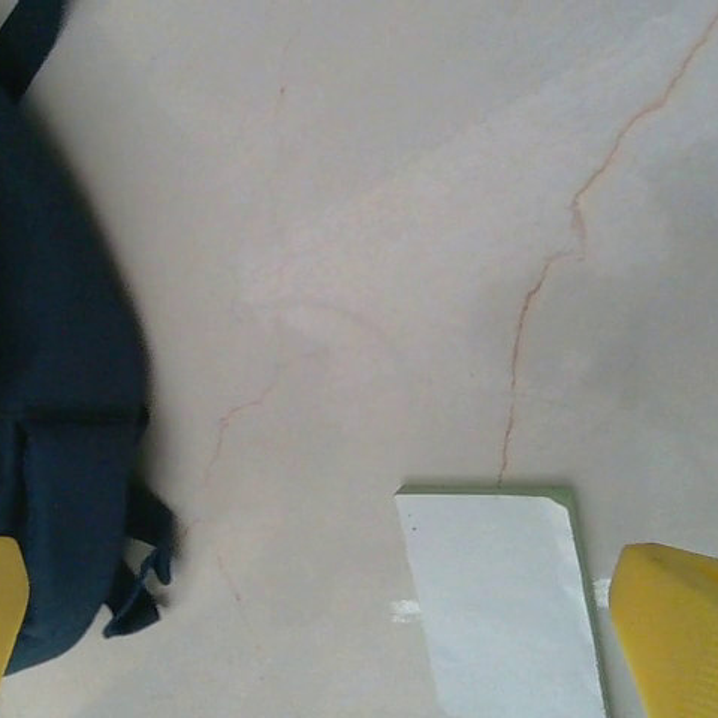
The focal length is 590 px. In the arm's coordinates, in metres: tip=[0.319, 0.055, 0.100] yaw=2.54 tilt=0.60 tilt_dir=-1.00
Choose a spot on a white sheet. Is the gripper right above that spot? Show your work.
White sheet: at (500, 600)
Where the gripper would land: (480, 416)
Offset right in the image ≈ 0.010 m
Offset up in the image ≈ -0.055 m
Image right, in the arm's axes = (cos(yaw), sin(yaw)) = (cos(2.54), sin(2.54)) = (-0.824, 0.566)
Image up, in the arm's axes = (-sin(yaw), cos(yaw)) = (-0.566, -0.824)
Move = offset right × image right + offset up × image up = 0.010 × (-0.824, 0.566) + (-0.055) × (-0.566, -0.824) = (0.023, 0.051) m
Goal = tip + move = (0.319, 0.055) + (0.023, 0.051) = (0.342, 0.106) m
Distance to move = √(0.023² + 0.051²) = 0.056 m
Lined up (within 0.02 m)? 0.056 ≥ 0.02, so no
